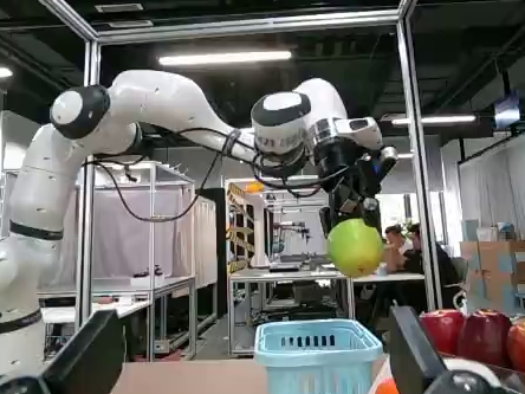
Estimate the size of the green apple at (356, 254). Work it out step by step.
Physical size ≈ 8.5 cm
Edges: (353, 219), (358, 276)
Size in the image = sqrt((358 - 353)^2 + (276 - 219)^2) = 57 px
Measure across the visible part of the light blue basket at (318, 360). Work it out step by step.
Physical size ≈ 17.7 cm
Edges: (267, 375), (371, 375)
Size in the image = 371 - 267 = 104 px
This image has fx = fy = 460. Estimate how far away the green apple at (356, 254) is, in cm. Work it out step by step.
Depth = focal length * physical size / size in the image = 460 * 8.5 / 57 = 68.6 cm
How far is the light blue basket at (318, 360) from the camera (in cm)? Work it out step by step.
Depth = focal length * physical size / size in the image = 460 * 17.7 / 104 = 78.3 cm
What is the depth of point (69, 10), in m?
1.474
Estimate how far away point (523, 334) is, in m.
0.524
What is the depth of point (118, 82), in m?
0.842
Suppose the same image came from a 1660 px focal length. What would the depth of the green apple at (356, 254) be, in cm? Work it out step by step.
Depth = focal length * physical size / size in the image = 1660 * 8.5 / 57 = 247.5 cm
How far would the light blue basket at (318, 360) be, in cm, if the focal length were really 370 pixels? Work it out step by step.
Depth = focal length * physical size / size in the image = 370 * 17.7 / 104 = 63.0 cm
